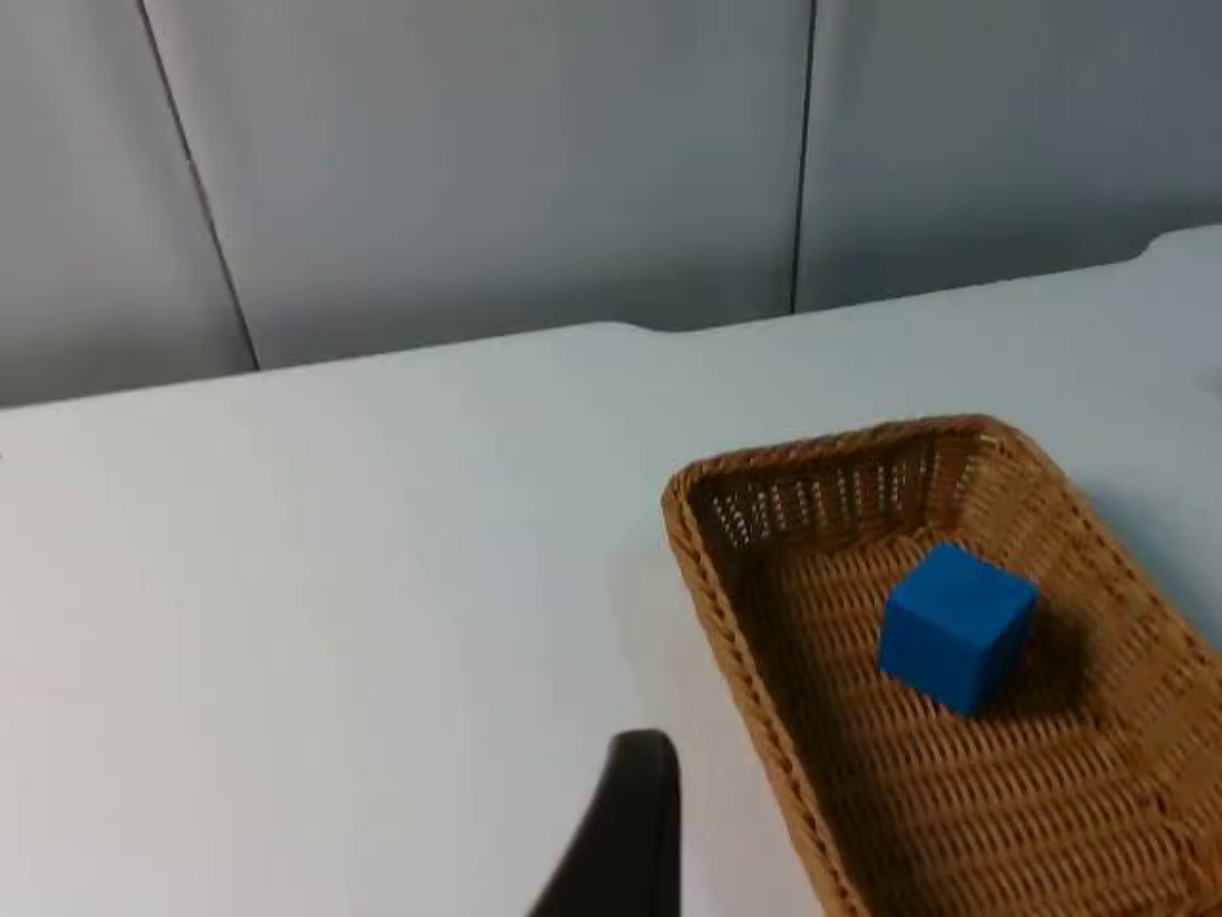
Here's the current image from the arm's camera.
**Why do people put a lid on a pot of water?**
A lid traps heat so the water boils faster.

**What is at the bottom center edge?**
a black gripper finger

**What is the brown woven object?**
a wicker basket

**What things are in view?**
a basket, a blue cube, a white table, a gray panel wall and a black gripper finger

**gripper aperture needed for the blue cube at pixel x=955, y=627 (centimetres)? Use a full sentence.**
The width of the blue cube at pixel x=955, y=627 is 7.4 centimeters.

